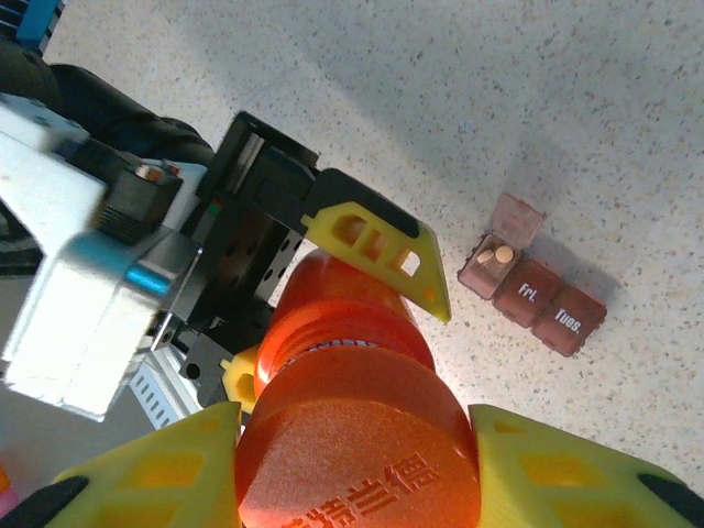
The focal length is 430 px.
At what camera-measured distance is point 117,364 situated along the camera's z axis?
96 mm

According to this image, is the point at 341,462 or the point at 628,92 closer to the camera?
the point at 341,462

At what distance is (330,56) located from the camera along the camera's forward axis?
34.3 cm

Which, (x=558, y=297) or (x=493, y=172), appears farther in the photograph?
(x=493, y=172)

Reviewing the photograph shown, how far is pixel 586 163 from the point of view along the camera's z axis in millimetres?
267

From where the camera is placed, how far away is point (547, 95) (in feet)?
0.90

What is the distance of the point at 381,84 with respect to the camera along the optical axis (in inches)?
12.79

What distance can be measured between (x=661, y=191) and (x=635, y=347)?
94mm

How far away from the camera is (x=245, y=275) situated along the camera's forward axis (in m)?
0.18

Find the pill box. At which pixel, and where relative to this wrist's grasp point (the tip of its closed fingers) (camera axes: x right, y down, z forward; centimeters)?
[531,292], offset (10.8, -2.0, 17.1)

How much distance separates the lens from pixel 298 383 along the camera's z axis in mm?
81

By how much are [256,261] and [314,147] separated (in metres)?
0.20

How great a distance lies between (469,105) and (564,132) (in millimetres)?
66

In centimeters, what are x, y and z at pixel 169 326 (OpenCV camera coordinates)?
(-7.0, 2.2, 16.5)

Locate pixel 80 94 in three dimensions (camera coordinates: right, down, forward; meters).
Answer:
(-0.109, -0.070, 0.171)

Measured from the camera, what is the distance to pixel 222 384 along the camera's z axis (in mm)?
159

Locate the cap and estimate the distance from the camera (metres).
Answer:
(358, 462), 0.078 metres

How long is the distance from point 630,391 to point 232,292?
0.25 m
